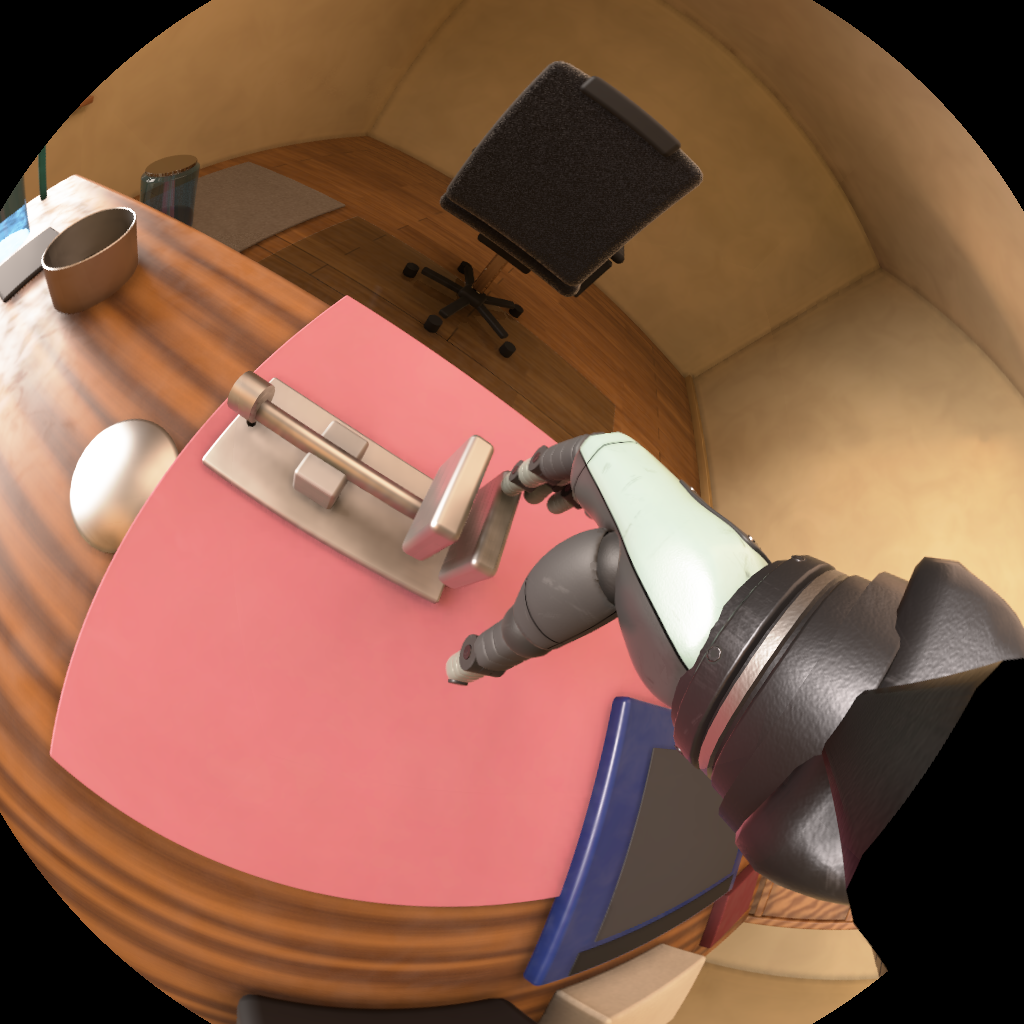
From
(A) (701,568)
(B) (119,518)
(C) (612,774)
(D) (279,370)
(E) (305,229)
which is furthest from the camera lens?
(E) (305,229)

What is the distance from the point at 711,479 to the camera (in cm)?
257.7

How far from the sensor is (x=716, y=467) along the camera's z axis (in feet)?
8.485

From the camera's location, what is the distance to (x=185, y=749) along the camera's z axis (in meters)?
0.113

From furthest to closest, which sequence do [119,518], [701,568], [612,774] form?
[612,774]
[119,518]
[701,568]

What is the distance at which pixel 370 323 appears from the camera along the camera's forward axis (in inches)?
11.72

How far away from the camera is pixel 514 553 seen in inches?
12.19

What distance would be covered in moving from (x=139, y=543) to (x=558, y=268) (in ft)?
4.223

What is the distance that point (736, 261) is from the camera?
2225 mm

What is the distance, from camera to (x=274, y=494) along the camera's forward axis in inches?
7.91

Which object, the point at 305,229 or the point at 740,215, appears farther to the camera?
the point at 740,215

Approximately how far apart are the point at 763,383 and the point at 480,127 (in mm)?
3383

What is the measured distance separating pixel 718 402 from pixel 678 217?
177.6 cm

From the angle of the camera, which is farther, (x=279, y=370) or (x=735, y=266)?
(x=735, y=266)

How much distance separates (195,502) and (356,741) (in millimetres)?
187

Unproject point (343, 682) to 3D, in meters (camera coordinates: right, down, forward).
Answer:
(-0.108, 0.109, 0.193)

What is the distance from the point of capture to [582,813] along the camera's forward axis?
0.250 meters

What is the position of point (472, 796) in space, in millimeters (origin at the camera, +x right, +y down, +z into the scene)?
(-30, 213, 208)

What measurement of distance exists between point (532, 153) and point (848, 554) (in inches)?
92.14

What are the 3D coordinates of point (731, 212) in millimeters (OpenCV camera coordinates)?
(1875, -2558, 1873)

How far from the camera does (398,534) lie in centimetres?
24.7

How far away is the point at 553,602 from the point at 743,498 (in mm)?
2695

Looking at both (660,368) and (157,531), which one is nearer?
(157,531)
